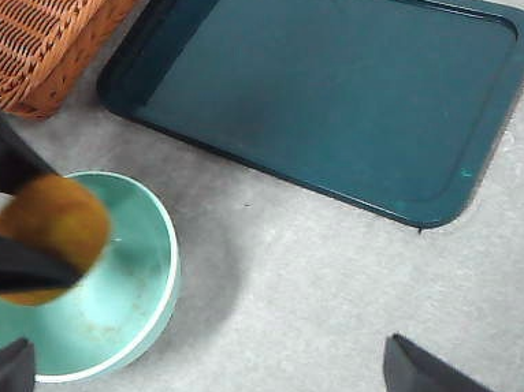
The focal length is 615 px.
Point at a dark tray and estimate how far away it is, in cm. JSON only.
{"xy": [321, 72], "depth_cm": 41.5}
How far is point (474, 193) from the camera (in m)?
0.356
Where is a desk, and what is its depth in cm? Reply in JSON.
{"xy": [335, 332], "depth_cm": 34.0}
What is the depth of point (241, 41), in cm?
44.3
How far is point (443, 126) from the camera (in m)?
0.375
